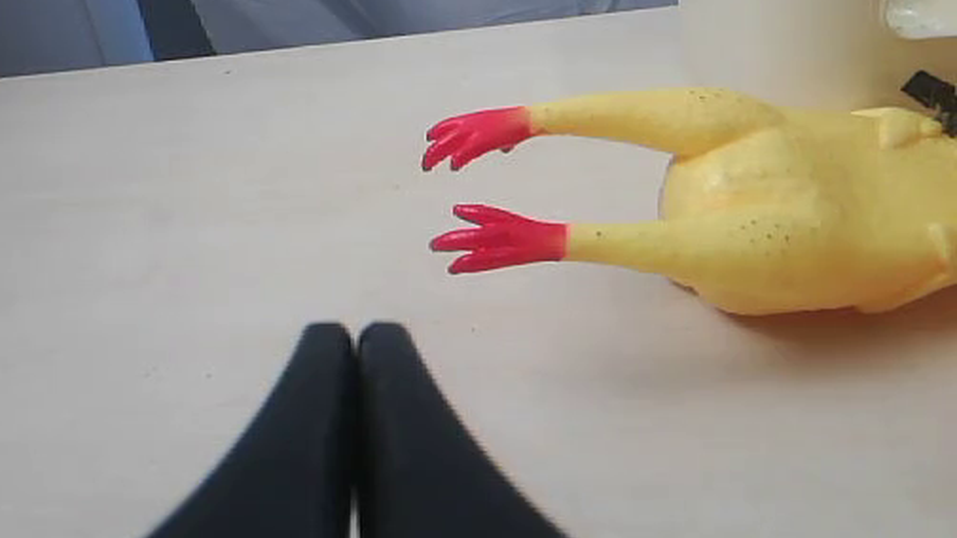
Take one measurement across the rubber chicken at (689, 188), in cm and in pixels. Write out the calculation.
Real span ≈ 8.0 cm
Opposite edges: (689, 89), (689, 288)
Apparent span = 288 - 89 = 199 px
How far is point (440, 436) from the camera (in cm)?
8.8
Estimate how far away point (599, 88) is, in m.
0.58
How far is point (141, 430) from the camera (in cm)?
38.5
